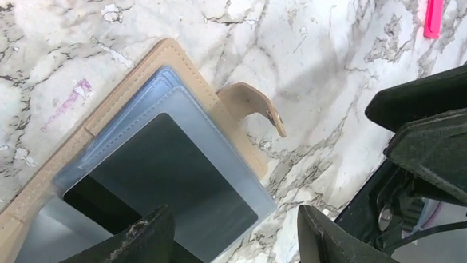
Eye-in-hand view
**Question:** How far to the left or right of where the gripper is pointing is the pink marker? Give it in centimeters. A rough figure will do.
**Answer:** right by 21 centimeters

**Question:** In the direction the gripper is pointing, how far off is the pink marker? Give it in centimeters. A rough figure will do.
**Answer:** about 29 centimeters

